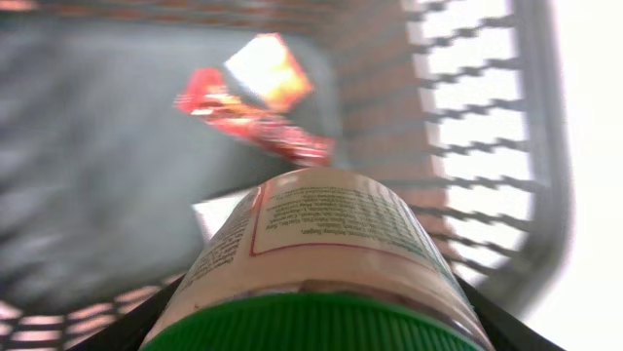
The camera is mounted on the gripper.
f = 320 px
How far away does the surface at (x=452, y=30) sit from the point where this was shot?
about 30.5cm
How much farther from the camera is the surface at (x=268, y=37) than the surface at (x=220, y=203)?
about 5.0cm
what's the real distance the surface at (x=452, y=30) to the surface at (x=385, y=41)
about 6.9cm
What's the depth to the surface at (x=127, y=134)?
about 28.0cm
Can you tell how far the surface at (x=19, y=226) is from the camera?
about 23.7cm
From where this photo was taken, how far away is the surface at (x=385, y=41)?
about 34.5cm
